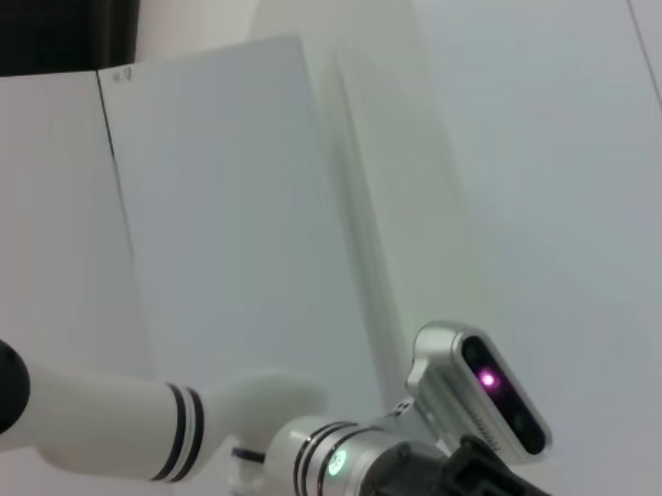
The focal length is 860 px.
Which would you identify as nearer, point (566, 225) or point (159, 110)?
point (566, 225)

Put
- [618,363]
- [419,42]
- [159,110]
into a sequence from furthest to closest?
[159,110], [419,42], [618,363]

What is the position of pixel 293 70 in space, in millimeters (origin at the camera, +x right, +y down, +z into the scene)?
(-66, -321, 1594)

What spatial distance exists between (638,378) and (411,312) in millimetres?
536

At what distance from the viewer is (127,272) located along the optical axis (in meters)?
1.503

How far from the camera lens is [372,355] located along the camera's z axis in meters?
1.478

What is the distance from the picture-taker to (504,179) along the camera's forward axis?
990 millimetres

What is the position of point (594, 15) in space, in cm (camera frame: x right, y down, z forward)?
(23.7, -21.0, 78.1)

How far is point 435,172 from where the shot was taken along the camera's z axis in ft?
3.832

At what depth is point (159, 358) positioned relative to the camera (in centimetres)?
147.8

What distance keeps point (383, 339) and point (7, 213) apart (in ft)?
2.196

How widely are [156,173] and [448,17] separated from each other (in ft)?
2.214

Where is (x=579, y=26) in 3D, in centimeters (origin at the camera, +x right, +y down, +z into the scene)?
(23.2, -20.6, 80.6)

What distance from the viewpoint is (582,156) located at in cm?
83.5

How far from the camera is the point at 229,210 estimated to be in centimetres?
152.9

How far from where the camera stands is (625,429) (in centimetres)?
83.5

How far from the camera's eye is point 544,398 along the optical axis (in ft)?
3.181

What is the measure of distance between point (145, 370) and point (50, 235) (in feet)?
0.923

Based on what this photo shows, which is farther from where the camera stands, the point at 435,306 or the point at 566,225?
the point at 435,306

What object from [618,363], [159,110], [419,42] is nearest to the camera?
[618,363]

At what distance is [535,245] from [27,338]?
0.906 m

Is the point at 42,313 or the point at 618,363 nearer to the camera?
the point at 618,363

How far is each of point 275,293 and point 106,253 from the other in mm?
293
